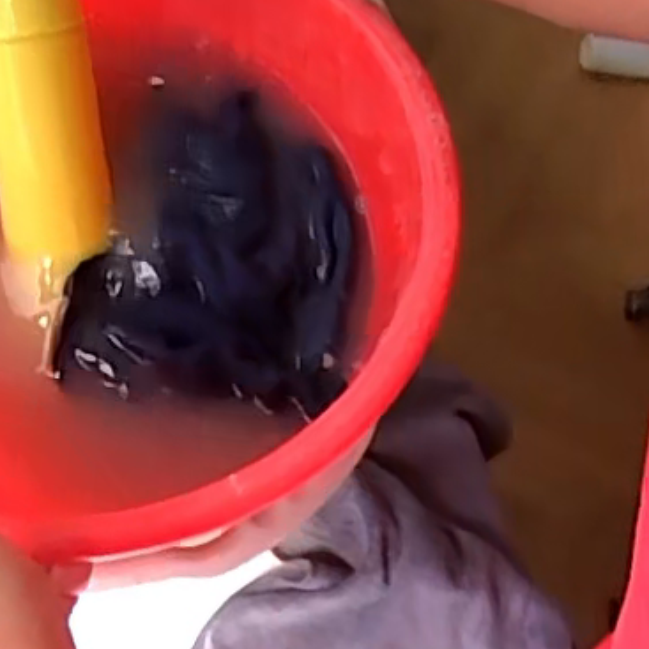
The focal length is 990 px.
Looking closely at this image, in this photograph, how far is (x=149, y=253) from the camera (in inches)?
18.31

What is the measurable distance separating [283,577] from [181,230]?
0.213 m

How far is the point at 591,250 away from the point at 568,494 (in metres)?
0.309

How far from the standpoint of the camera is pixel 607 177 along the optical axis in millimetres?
1292

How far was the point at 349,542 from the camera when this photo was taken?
0.577 meters

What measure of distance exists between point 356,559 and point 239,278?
0.647 feet

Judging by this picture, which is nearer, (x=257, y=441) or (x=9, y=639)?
(x=9, y=639)

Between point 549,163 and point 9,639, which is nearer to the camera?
point 9,639

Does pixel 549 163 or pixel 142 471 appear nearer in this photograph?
pixel 142 471

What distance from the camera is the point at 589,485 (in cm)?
125.2

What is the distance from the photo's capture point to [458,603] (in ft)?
1.821

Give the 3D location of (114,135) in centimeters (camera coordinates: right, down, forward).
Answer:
(-10.6, -9.6, 49.0)

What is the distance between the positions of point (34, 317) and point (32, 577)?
0.677 feet

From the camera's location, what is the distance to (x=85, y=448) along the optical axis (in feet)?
1.469

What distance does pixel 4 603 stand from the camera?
25.3cm

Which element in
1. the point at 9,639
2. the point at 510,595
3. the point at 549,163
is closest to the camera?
the point at 9,639

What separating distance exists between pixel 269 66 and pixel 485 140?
827 mm

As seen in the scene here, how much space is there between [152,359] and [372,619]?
21.4cm

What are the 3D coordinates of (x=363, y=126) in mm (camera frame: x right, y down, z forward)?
(18, -91, 457)

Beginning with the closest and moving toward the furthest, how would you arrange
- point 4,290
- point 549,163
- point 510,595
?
1. point 4,290
2. point 510,595
3. point 549,163

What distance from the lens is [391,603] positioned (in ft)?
1.827

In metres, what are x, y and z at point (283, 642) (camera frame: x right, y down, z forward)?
(-0.024, 0.177, 0.566)

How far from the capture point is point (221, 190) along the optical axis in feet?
1.538
